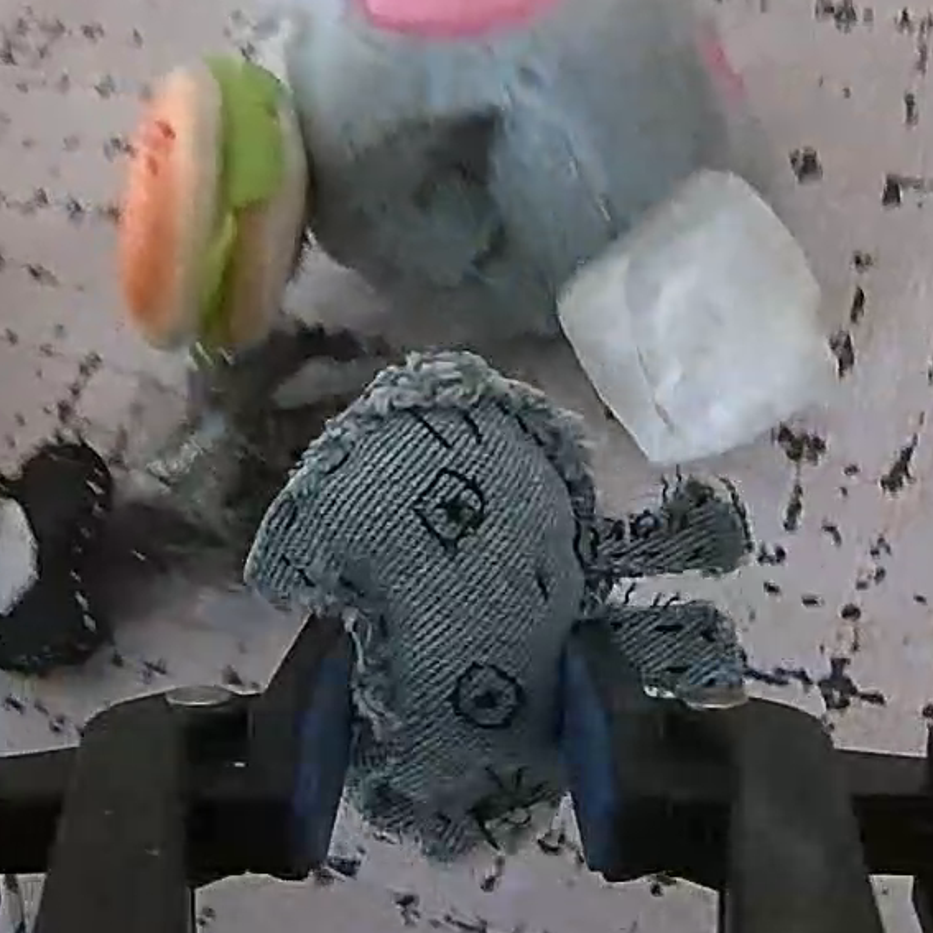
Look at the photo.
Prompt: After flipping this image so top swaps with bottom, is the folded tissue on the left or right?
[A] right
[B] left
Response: A

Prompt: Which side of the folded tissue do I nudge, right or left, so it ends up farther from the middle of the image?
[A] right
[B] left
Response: B

